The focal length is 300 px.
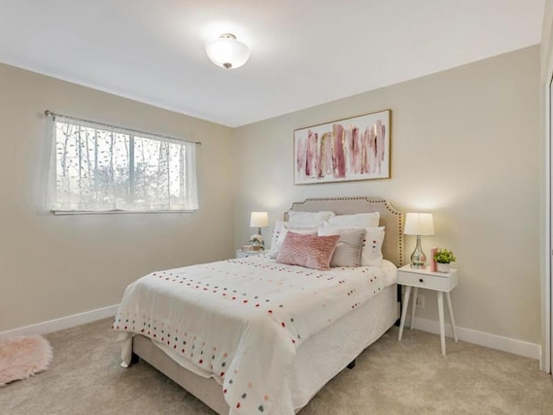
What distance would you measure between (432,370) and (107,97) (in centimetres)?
410

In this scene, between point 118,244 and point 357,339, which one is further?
point 118,244

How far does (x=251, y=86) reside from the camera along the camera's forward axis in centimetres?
322

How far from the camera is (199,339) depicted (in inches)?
66.7

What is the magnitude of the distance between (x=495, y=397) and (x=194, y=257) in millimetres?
3488

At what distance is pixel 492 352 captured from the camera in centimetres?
249

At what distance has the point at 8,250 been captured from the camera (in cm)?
269

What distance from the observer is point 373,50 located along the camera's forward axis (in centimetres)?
246

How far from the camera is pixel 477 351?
2511 millimetres

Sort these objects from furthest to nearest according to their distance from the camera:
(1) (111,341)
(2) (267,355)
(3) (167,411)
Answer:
(1) (111,341), (3) (167,411), (2) (267,355)

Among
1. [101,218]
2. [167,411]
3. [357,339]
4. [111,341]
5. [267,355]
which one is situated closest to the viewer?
[267,355]

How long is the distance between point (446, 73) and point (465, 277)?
1.92 metres

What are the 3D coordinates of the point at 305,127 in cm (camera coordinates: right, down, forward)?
(38, -104, 385)

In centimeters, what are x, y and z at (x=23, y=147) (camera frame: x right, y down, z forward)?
(-239, -57, 277)

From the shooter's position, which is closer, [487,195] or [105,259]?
[487,195]

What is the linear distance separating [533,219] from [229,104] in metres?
3.31

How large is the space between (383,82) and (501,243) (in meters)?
1.90

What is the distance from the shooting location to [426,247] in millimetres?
2938

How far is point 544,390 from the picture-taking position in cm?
196

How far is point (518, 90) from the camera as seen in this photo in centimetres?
247

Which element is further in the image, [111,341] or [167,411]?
[111,341]

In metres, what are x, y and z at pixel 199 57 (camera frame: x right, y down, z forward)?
(-0.67, -1.31, 2.58)

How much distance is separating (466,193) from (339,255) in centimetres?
129
